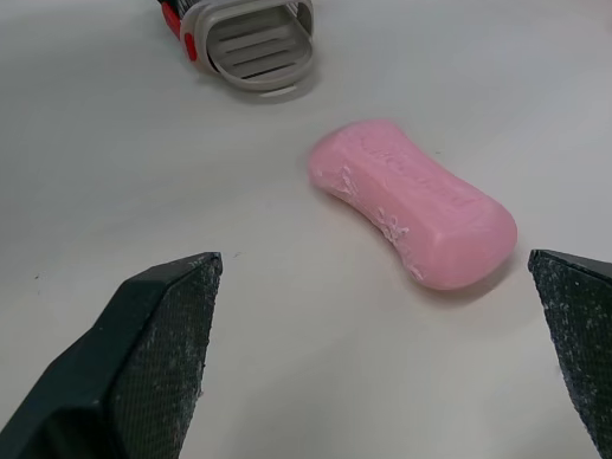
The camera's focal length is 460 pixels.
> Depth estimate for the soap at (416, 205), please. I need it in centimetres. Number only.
16.1
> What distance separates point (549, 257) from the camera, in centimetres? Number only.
9.3
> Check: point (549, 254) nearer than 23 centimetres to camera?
yes
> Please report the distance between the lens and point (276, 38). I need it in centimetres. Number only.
24.0
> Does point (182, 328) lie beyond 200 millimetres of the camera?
no
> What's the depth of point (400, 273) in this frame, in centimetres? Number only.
17.4
